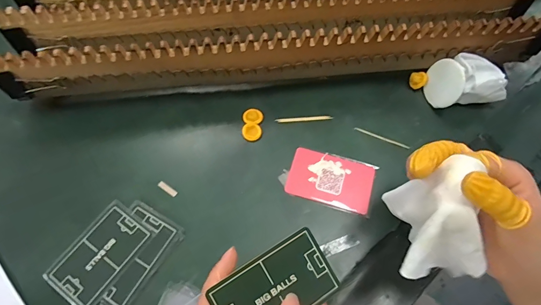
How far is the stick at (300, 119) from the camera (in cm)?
39.3
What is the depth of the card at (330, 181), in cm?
36.0
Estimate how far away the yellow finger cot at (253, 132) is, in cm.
38.0
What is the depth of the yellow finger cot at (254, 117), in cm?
38.9
